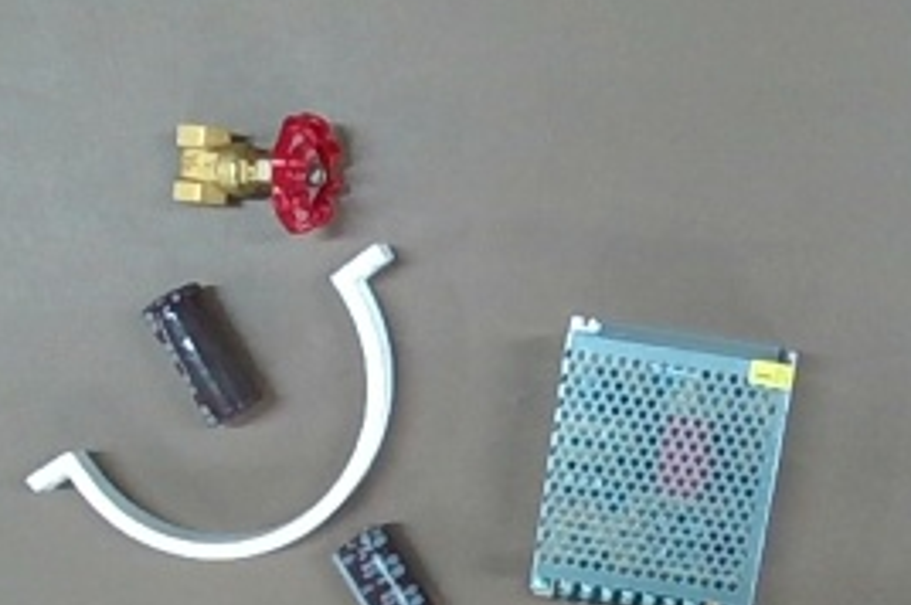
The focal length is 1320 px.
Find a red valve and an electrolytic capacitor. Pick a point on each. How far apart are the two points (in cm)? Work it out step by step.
Red valve: pixel (307, 154), depth: about 56.3 cm
Electrolytic capacitor: pixel (185, 317), depth: about 59.1 cm
Difference across the image: about 8.9 cm
Depth difference = 59.1 - 56.3 = 2.8 cm
Total distance = sqrt(difference across the image^2 + depth difference^2) = sqrt(8.9^2 + 2.8^2) = 9.3 cm
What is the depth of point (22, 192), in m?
0.610
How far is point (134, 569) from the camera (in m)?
0.634
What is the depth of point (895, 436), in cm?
60.5
